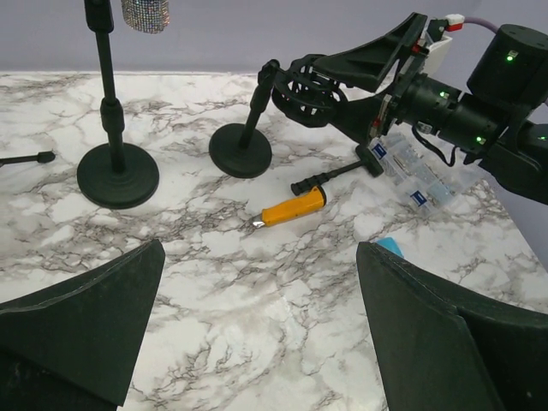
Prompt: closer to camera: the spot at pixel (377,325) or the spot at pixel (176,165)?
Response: The spot at pixel (377,325).

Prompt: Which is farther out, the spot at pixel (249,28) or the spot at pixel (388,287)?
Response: The spot at pixel (249,28).

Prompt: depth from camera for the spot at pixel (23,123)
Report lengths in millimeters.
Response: About 485 millimetres.

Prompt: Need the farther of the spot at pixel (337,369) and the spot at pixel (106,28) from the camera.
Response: The spot at pixel (337,369).

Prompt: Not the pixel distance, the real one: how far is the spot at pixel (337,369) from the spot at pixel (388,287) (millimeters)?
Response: About 407 millimetres.

